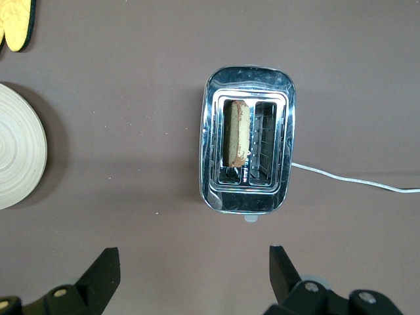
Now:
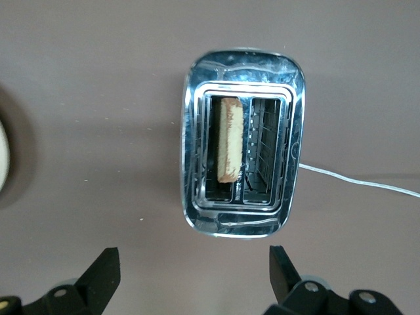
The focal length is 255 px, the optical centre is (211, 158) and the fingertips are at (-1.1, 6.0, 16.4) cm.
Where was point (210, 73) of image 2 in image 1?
[224, 82]
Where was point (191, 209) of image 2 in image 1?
[208, 189]
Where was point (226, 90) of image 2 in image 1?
[235, 95]
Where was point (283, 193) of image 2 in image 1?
[281, 176]
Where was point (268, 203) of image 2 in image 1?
[269, 184]
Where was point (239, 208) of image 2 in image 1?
[246, 188]
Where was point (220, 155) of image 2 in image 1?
[232, 145]
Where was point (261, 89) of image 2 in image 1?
[262, 95]
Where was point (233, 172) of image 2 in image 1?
[242, 155]
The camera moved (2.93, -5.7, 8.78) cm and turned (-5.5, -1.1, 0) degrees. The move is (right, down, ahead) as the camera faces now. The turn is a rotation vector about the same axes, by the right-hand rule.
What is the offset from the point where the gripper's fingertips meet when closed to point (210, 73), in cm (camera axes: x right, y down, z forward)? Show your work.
Same point in image 1: (224, 82)
Lens distortion: small
Corrected for the turn = (224, 82) rotated by (5.5, 1.1, 0) degrees = (229, 54)
Parallax in x = 229 - 210 = 19 px
Pixels from centre = 229 - 211 = 18 px
Depth = (focal length * move right - pixels from centre * move ahead) / parallax = (255 * 2.93 - 18 * 8.78) / 19 = (747.15 - 158.04) / 19 = 589.11 / 19 = 31.0 cm
Right of the camera = (x - centre x) * depth / focal length = (210 - 211) * 31.0 / 255 = -0.1 cm
Down from the camera = (y - centre y) * depth / focal length = (73 - 158) * 31.0 / 255 = -10.3 cm
Offset = (right, down, depth) - fingertips = (-0.1, -10.3, 31.0) - (-1.1, 6.0, 16.4) = (1.0, -16.3, 14.6) cm
If I closed now, would that point be between the fingertips? no
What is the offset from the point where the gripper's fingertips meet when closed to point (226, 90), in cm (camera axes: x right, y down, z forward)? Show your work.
Same point in image 1: (235, 95)
Lens distortion: small
Corrected for the turn = (235, 95) rotated by (5.5, 1.1, 0) degrees = (241, 68)
Parallax in y = 68 - 90 = -22 px
Pixels from centre = 68 - 158 = -90 px
Depth = (focal length * move down - pixels from centre * move ahead) / parallax = (255 * (-5.7) - (-90) * 8.78) / (-22) = (-1453.5 - (-790.2)) / (-22) = -663.3 / (-22) = 30.1 cm
Right of the camera = (x - centre x) * depth / focal length = (226 - 211) * 30.1 / 255 = 1.8 cm
Down from the camera = (y - centre y) * depth / focal length = (90 - 158) * 30.1 / 255 = -8.0 cm
Offset = (right, down, depth) - fingertips = (1.8, -8.0, 30.1) - (-1.1, 6.0, 16.4) = (2.9, -14.0, 13.7) cm
If I closed now, would that point be between the fingertips? no
